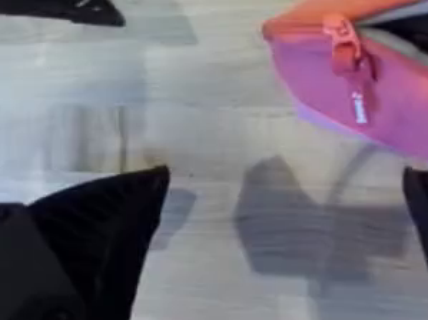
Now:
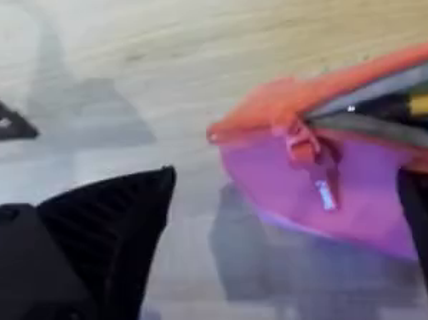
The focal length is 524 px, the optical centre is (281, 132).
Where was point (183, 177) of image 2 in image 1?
[230, 72]
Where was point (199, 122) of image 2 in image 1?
[252, 22]
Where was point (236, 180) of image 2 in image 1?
[283, 77]
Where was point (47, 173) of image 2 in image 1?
[105, 56]
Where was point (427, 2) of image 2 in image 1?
out of view
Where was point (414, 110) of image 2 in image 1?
out of view
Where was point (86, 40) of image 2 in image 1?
out of view
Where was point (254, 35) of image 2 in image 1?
out of view
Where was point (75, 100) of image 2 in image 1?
out of view
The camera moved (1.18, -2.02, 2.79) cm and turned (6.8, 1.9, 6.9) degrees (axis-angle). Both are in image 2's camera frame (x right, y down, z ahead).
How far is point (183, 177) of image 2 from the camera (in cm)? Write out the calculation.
Same point in image 1: (230, 72)
Lens distortion: small
Corrected for the turn = (230, 72) rotated by (-6.8, -1.9, -6.9) degrees = (210, 142)
Parallax in y = 142 - 177 = -35 px
Pixels from centre = 142 - 132 = 10 px
Depth = (focal length × move down - pixels from centre × move ahead) / parallax = (524 × (-2.02) - 10 × 2.79) / (-35) = (-1058.48 - 27.9) / (-35) = -1086.38 / (-35) = 31.0 cm
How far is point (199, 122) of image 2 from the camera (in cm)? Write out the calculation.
Same point in image 1: (252, 22)
Lens distortion: small
Corrected for the turn = (252, 22) rotated by (-6.8, -1.9, -6.9) degrees = (226, 91)
Parallax in y = 91 - 122 = -31 px
Pixels from centre = 91 - 132 = -41 px
Depth = (focal length × move down - pixels from centre × move ahead) / parallax = (524 × (-2.02) - (-41) × 2.79) / (-31) = (-1058.48 - (-114.39)) / (-31) = -944.09 / (-31) = 30.5 cm
